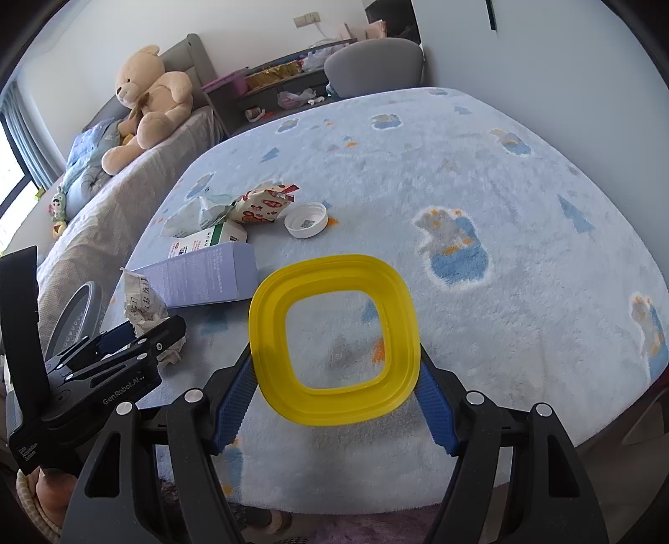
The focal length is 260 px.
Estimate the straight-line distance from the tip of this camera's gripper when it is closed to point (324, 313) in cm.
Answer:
4.9

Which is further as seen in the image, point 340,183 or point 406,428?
point 340,183

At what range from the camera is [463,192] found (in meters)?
0.213

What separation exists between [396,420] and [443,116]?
1.423 ft

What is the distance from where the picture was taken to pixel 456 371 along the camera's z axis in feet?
0.418

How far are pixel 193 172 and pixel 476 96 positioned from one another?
70.3cm

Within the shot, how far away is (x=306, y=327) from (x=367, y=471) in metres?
0.101

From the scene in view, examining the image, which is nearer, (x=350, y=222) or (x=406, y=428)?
(x=406, y=428)

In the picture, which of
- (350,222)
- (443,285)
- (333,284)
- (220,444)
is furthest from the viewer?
(350,222)

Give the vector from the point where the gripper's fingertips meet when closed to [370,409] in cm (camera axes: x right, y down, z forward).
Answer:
(1.3, 1.6, -3.4)

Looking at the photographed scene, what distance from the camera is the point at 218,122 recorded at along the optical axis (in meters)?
1.302

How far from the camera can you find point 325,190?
269 mm

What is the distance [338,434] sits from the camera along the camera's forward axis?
0.408 ft

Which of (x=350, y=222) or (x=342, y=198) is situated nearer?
(x=350, y=222)

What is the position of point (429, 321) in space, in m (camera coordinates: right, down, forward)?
(0.058, 0.026, 0.151)

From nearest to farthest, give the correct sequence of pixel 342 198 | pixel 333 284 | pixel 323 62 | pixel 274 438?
pixel 333 284 → pixel 274 438 → pixel 342 198 → pixel 323 62

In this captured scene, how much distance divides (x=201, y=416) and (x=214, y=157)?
0.588 meters

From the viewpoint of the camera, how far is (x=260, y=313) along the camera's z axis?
11.0 cm

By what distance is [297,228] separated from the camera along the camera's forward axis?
0.774 ft

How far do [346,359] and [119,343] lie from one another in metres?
0.193

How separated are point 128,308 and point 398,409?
19.9 cm

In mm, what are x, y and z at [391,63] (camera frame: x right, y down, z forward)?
(191, -737, 625)

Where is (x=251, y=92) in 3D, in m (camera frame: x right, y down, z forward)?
(-0.518, -1.157, 1.211)

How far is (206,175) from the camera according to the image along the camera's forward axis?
1.407 feet

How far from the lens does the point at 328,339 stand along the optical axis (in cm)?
16.3

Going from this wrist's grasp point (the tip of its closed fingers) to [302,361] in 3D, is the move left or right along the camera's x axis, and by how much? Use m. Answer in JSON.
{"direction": "left", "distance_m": 0.022}

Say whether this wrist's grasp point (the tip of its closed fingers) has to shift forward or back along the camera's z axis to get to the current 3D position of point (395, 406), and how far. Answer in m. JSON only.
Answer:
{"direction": "back", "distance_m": 0.035}
